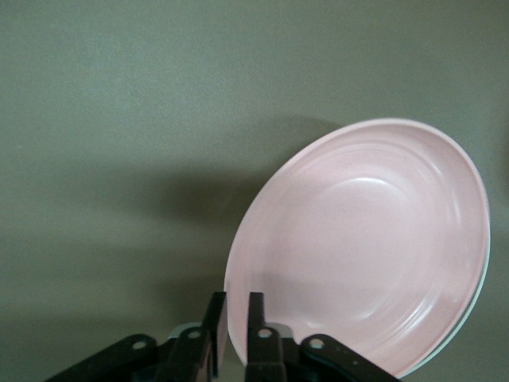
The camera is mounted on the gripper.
(1) Estimate the sideways and vertical offset of the pink plate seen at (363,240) from the gripper's line of sight.
Solution: Right by 79 millimeters, up by 29 millimeters.
(2) Depth estimate for the pink plate, please.
Solution: About 199 millimeters.
